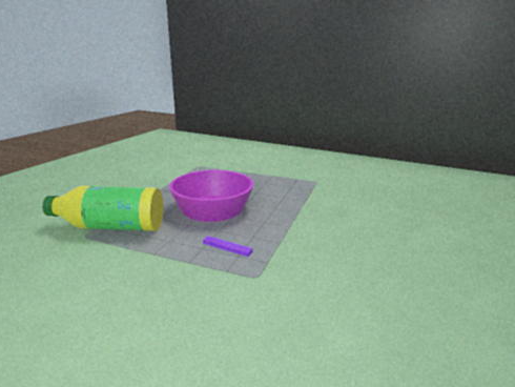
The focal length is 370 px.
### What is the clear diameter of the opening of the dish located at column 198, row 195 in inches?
5

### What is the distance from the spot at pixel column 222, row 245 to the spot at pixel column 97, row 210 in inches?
7

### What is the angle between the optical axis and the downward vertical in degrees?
67

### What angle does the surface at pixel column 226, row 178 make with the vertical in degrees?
19

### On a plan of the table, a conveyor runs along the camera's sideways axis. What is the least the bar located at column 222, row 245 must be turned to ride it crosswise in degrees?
63

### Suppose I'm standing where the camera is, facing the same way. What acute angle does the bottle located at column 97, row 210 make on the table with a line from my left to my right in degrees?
3

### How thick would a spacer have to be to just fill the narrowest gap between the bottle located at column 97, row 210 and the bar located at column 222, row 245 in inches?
3

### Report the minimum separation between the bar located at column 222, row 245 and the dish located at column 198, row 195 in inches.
2

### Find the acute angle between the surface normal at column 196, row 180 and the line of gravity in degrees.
71

